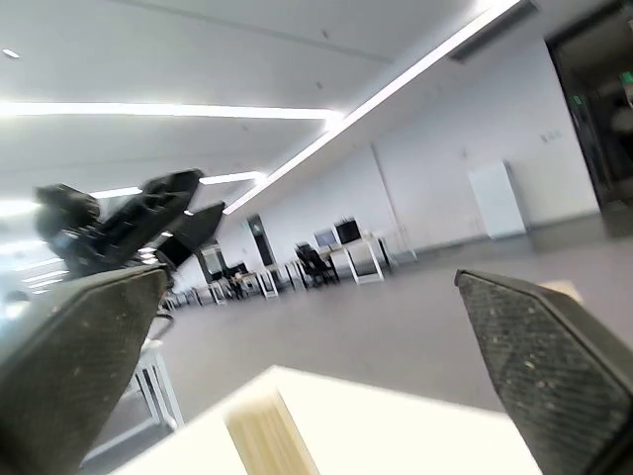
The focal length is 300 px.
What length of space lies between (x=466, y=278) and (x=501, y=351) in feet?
0.08

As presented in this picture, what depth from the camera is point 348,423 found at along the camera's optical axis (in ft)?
1.60

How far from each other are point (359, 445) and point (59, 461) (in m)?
0.45

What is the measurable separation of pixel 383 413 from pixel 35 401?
504 millimetres

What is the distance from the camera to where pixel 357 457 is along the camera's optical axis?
16.21 inches

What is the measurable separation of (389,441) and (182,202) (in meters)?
0.41

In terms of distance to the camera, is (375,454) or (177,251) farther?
(375,454)

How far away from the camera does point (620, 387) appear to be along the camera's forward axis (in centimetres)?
5.1

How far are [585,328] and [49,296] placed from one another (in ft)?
0.38

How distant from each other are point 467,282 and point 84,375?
0.347ft

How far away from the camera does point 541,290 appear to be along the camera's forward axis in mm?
70

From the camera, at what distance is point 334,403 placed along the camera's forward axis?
54.7 cm

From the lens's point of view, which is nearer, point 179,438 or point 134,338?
point 134,338

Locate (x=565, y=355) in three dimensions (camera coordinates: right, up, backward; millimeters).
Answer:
(51, -21, -61)

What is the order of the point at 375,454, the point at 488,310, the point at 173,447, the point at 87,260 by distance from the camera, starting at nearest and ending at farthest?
the point at 488,310, the point at 87,260, the point at 375,454, the point at 173,447

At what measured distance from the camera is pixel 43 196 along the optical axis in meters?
0.26

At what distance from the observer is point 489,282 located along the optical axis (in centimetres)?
8.3

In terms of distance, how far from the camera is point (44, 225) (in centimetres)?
25.9

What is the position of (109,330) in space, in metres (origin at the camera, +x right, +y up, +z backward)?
(-0.052, -0.019, -0.075)

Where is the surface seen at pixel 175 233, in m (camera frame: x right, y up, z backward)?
(-0.117, 0.018, -0.250)

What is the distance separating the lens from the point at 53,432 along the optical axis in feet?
0.21

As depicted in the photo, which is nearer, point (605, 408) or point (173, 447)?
point (605, 408)

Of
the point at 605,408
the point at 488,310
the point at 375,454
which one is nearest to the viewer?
the point at 605,408
